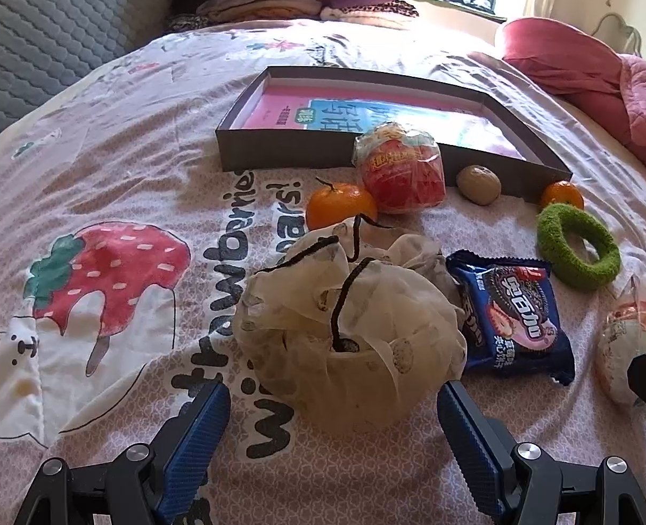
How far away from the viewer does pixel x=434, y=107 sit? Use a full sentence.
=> The z-distance from the camera to pixel x=434, y=107 is 14.5 inches.
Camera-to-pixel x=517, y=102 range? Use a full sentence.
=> Pixel x=517, y=102 sits 18.4 inches from the camera.
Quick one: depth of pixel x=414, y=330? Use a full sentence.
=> From the viewpoint of this photo, pixel x=414, y=330 is 4.0 inches away.
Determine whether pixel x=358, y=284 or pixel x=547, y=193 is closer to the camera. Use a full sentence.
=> Between pixel x=358, y=284 and pixel x=547, y=193, the lens is nearest to pixel x=358, y=284.
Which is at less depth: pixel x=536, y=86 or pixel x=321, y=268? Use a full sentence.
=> Out of pixel x=536, y=86 and pixel x=321, y=268, closest to the camera is pixel x=321, y=268.
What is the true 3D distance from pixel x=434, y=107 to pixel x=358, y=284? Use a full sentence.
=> The real-world distance between pixel x=434, y=107 and pixel x=358, y=284 is approximately 13.9 inches.
